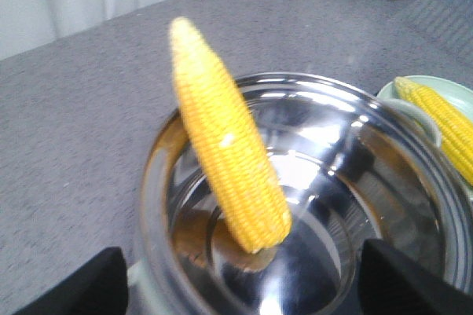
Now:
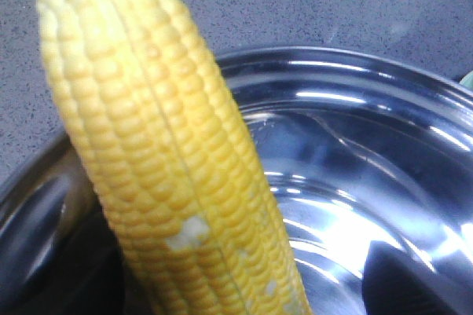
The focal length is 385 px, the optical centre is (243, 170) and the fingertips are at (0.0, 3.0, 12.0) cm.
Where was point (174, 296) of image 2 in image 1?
[221, 169]
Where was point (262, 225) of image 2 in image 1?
[254, 140]
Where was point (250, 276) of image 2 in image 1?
[251, 159]
